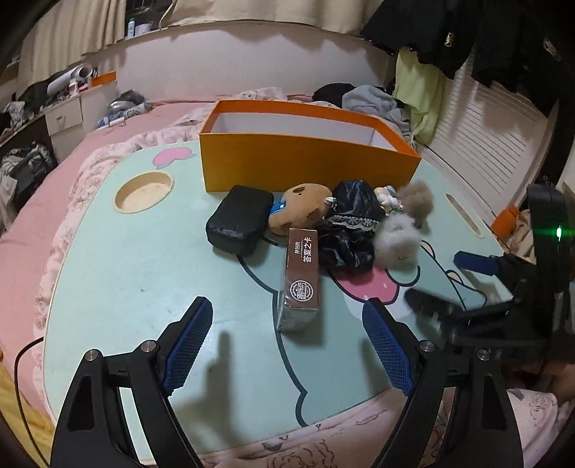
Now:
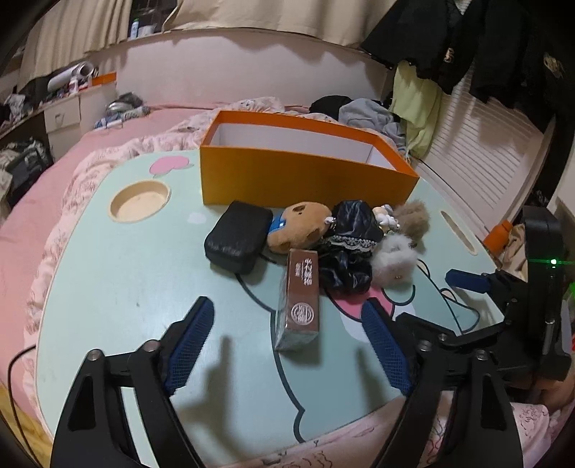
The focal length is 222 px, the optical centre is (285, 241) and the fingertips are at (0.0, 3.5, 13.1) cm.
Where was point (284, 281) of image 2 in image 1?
[285, 260]
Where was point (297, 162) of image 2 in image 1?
[298, 146]
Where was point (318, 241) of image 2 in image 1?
[319, 222]
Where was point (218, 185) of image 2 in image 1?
[219, 171]
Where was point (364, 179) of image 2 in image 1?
[365, 160]
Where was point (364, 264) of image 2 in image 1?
[366, 243]
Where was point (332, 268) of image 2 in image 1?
[334, 247]
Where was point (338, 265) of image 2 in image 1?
[340, 244]
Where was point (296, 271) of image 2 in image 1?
[295, 249]
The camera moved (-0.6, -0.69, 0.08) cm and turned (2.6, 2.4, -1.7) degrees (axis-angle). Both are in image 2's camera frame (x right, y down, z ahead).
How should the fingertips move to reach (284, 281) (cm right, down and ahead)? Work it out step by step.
Same point in image 1: (285, 260)
Lens distortion: small
With the camera's turn undone = (285, 260) rotated by (-2.6, -2.4, 1.7) degrees = (275, 270)
Disparity in y = 270 - 281 = -11 px
Pixels from centre = 270 - 241 = 29 px
Depth = (focal length * move down - pixels from centre * move ahead) / disparity = (222 * (-0.69) - 29 * 0.08) / (-11) = (-153.18 - 2.32) / (-11) = -155.5 / (-11) = 14.1 cm
Right of the camera = (x - centre x) * depth / focal length = (284 - 285) * 14.1 / 222 = -0.1 cm
Down from the camera = (y - centre y) * depth / focal length = (281 - 241) * 14.1 / 222 = 2.5 cm
Offset = (right, down, depth) - fingertips = (-0.1, 2.5, 14.1) - (0.0, 3.5, 13.1) = (-0.1, -1.0, 1.0) cm
Between the fingers? maybe
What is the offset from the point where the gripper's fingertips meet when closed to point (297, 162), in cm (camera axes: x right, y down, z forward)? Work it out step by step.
Same point in image 1: (298, 146)
Lens distortion: small
With the camera's turn undone = (298, 146) rotated by (-2.6, -2.4, 1.7) degrees = (291, 158)
Disparity in x = 291 - 297 = -6 px, too small to triangulate
Depth: about 19.2 cm
Right of the camera: about 1.1 cm
Down from the camera: about -7.1 cm
Offset = (right, down, depth) - fingertips = (1.1, -7.1, 19.2) - (0.0, 3.5, 13.1) = (1.1, -10.6, 6.1) cm
Between the fingers? no
